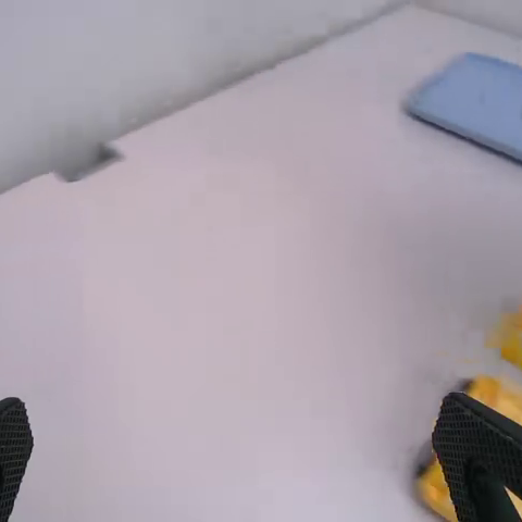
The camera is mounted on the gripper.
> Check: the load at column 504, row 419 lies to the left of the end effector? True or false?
False
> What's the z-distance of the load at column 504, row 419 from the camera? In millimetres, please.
77 mm
